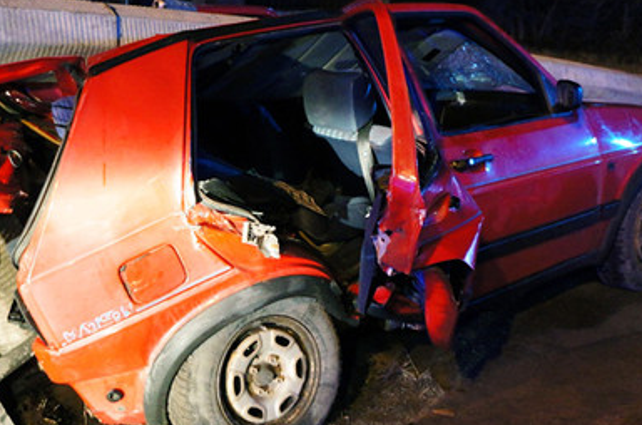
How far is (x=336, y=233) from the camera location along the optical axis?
4745 millimetres

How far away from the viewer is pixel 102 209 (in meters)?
3.70

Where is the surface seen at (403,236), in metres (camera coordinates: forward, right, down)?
(4.06, 0.33, 0.10)

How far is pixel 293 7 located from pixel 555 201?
797 inches

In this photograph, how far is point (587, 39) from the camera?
2098 centimetres

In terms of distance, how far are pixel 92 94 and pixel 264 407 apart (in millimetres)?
1423

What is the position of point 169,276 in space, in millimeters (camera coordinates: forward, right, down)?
(3671, -563, 240)

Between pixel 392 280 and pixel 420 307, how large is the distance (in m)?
0.18

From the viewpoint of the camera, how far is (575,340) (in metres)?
5.32

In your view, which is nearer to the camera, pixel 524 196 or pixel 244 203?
pixel 244 203

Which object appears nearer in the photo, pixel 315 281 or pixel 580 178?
pixel 315 281

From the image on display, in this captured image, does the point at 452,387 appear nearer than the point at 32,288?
No

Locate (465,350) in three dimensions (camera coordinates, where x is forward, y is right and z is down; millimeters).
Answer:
(5122, 730, 701)

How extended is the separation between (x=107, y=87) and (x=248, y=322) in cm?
108

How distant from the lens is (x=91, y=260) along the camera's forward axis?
3672 millimetres

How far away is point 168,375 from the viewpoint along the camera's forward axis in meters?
3.71

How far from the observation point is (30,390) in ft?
14.4

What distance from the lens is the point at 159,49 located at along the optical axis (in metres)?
4.02

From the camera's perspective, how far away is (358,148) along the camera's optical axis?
4.63 m

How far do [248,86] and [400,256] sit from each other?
167 centimetres

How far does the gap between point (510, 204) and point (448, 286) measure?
69cm
